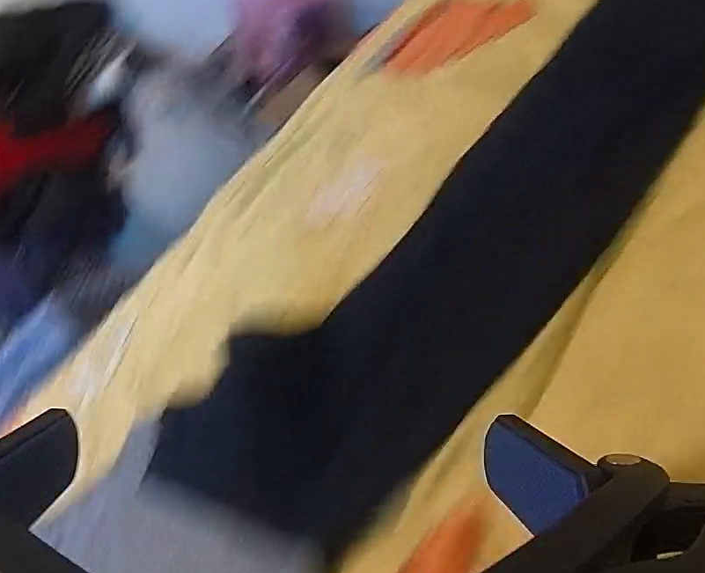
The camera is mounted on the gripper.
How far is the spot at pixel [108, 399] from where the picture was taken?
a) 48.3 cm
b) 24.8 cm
a)
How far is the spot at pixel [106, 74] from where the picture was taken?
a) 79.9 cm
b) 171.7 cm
b)
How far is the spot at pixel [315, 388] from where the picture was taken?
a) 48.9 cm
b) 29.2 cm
b)
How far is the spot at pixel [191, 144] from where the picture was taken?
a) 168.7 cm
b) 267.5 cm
a)
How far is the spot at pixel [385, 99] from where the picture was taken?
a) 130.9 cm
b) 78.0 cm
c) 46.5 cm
c)
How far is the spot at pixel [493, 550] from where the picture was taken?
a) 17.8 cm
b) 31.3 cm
a)
